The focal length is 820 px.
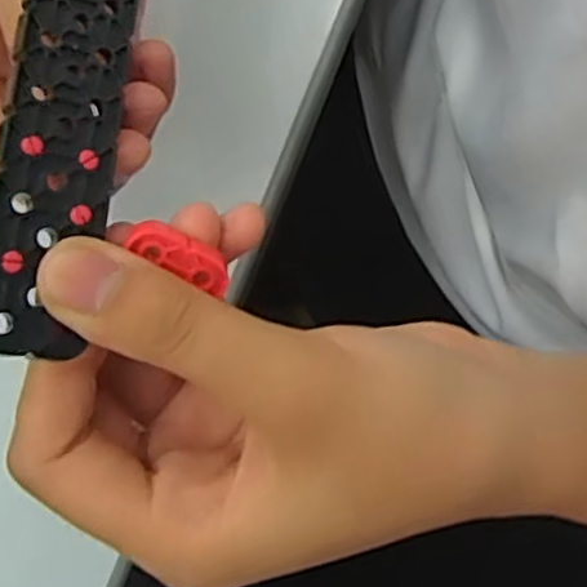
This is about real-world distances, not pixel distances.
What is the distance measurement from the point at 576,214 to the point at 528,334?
0.263 feet

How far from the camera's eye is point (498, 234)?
13.31 inches

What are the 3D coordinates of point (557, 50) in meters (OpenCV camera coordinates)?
(0.081, -0.074, 0.244)

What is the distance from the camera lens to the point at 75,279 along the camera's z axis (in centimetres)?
17.3

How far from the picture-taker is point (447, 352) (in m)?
0.205

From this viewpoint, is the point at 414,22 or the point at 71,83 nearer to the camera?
the point at 71,83

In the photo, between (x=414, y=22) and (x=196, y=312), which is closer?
(x=196, y=312)

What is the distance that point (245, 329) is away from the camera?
17.9 centimetres

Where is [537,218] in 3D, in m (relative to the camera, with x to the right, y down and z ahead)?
(0.092, -0.028, 0.309)

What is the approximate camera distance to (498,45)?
0.976 feet

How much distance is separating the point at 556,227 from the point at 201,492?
17.2 cm

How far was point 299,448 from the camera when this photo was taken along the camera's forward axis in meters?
0.182

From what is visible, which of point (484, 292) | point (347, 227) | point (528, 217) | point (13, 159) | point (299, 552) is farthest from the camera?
point (347, 227)

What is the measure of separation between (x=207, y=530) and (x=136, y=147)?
0.089 metres

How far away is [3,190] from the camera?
0.572 ft

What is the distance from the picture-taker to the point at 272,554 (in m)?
0.194

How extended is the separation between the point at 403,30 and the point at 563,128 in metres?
0.158

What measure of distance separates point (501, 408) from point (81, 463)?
96mm

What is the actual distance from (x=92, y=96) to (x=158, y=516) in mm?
96

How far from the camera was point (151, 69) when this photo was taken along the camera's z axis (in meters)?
0.206

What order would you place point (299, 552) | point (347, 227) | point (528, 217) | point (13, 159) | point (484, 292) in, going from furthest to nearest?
point (347, 227), point (484, 292), point (528, 217), point (299, 552), point (13, 159)

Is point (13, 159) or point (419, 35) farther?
point (419, 35)

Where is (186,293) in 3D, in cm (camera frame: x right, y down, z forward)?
(-2.3, 0.0, 17.8)
